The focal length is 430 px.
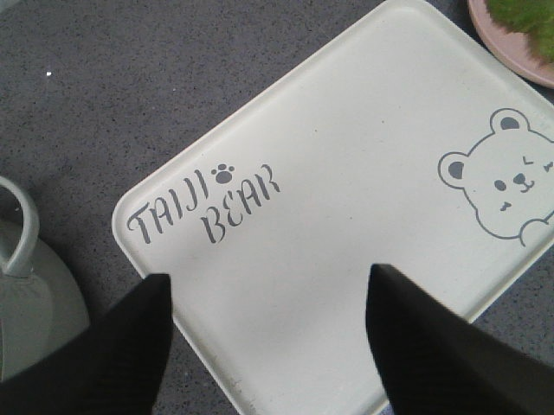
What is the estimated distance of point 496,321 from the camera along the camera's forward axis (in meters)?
0.344

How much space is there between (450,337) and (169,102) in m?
0.384

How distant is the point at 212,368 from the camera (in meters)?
0.331

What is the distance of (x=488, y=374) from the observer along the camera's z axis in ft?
0.221

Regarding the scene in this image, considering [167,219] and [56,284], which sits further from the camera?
[167,219]

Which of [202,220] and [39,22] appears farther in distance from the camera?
[39,22]

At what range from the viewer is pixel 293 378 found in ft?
1.091

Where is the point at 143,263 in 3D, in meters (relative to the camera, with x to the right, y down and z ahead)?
(-0.106, 0.063, 0.364)

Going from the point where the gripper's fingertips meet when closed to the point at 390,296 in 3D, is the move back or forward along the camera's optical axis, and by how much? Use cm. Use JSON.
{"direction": "back", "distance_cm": 2.1}

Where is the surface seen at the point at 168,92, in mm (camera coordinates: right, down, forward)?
(-99, -96, 426)

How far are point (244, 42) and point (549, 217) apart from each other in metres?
0.326

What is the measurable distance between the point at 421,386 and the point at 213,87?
0.377 m

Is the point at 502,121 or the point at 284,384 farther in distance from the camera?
the point at 502,121

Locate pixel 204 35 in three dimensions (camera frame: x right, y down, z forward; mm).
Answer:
(-66, -161, 447)

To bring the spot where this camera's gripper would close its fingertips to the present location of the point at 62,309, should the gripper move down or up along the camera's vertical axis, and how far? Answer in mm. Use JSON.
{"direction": "down", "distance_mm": 53}

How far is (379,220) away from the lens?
37.2 cm

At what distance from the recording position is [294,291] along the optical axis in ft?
1.164

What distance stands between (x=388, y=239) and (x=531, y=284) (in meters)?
0.119

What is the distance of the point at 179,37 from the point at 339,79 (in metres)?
0.174

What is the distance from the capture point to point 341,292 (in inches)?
13.90

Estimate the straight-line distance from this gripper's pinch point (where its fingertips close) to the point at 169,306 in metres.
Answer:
0.027

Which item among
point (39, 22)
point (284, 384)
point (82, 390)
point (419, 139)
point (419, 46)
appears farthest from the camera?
point (39, 22)

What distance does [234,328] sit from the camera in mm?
347

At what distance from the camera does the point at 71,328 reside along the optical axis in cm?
30.1

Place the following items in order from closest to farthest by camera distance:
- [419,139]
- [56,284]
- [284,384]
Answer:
1. [56,284]
2. [284,384]
3. [419,139]

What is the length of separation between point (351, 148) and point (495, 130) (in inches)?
5.22

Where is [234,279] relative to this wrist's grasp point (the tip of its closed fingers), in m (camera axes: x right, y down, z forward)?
(-0.029, 0.047, 0.240)
